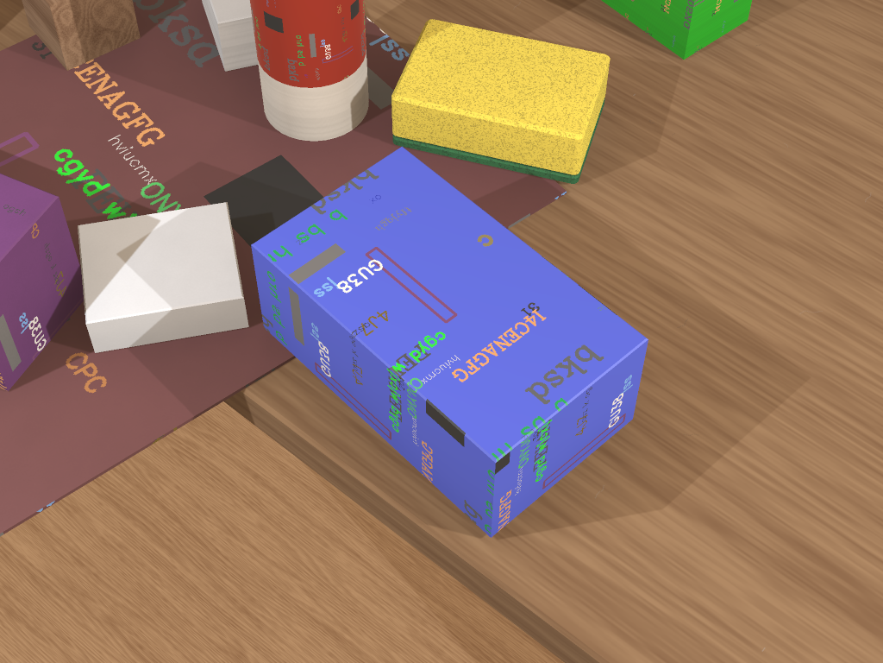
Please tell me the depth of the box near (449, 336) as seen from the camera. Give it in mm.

About 632 mm

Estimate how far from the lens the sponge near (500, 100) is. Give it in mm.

About 764 mm

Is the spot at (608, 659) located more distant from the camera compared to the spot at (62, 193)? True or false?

False

